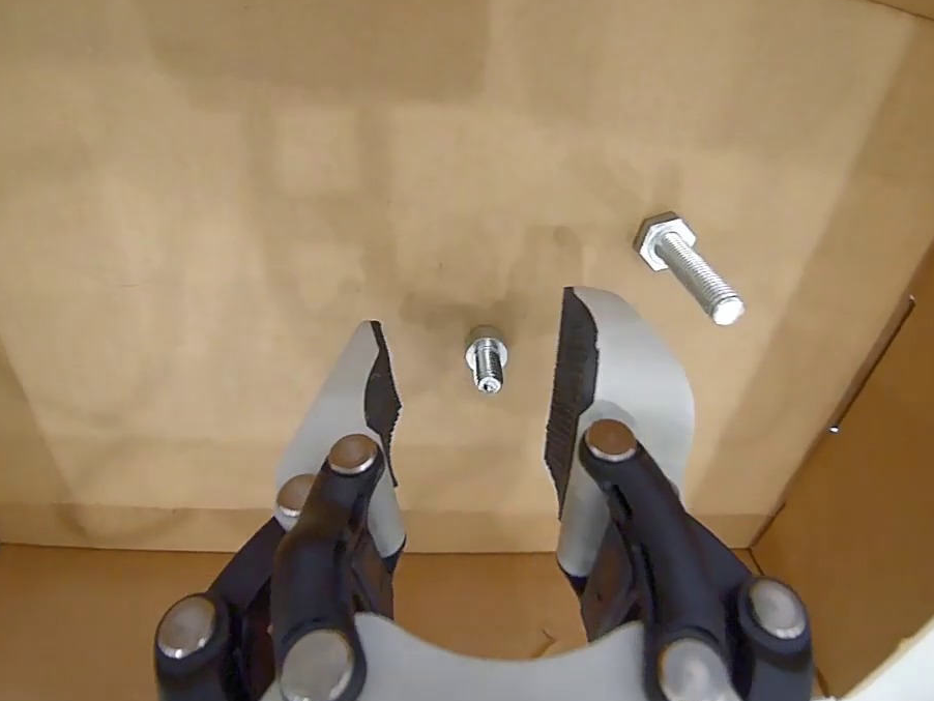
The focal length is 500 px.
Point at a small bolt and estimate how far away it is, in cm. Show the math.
Location: (485, 363)
Opposite edges: (481, 391), (490, 327)
Span in pixels = √((490 - 481)² + (391 - 327)²) = 65 px
Actual span ≈ 1.8 cm
Distance = focal length × actual span / span in pixels = 500 × 1.8 / 65 = 13.8 cm
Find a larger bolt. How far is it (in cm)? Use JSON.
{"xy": [689, 266], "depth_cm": 11.5}
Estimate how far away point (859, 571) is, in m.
0.16
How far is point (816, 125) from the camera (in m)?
0.12
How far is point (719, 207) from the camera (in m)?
0.13
